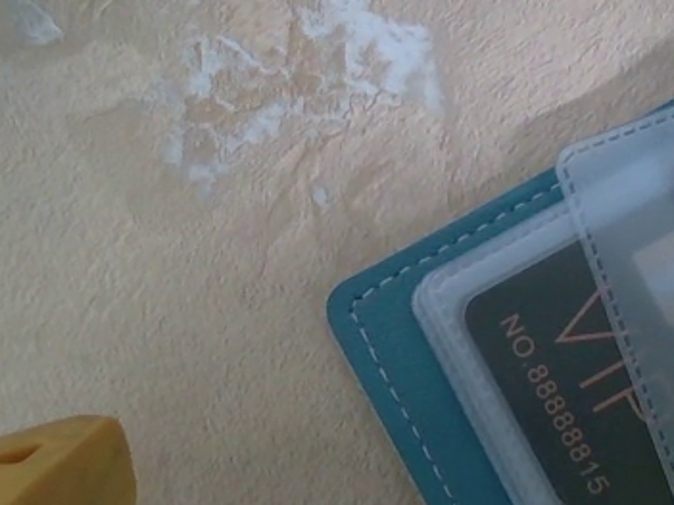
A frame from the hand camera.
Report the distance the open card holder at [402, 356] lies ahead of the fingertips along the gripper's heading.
1.1 cm

